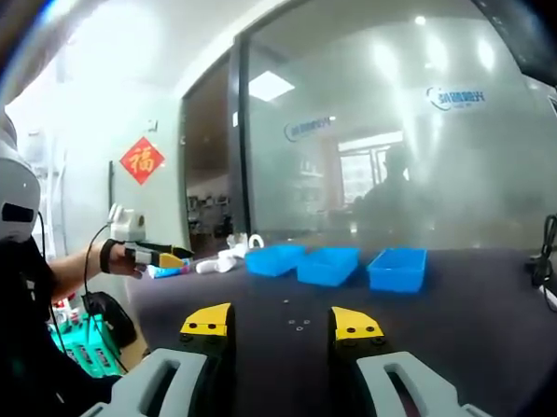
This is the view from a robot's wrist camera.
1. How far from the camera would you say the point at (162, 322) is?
Depth: 27.6cm.
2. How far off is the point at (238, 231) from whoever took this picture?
Its depth is about 111.3cm.
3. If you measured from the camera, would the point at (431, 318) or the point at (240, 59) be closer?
Looks like the point at (431, 318).
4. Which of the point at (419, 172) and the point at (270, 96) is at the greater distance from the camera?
That's the point at (270, 96).
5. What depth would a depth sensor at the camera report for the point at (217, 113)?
135.2cm, roughly.
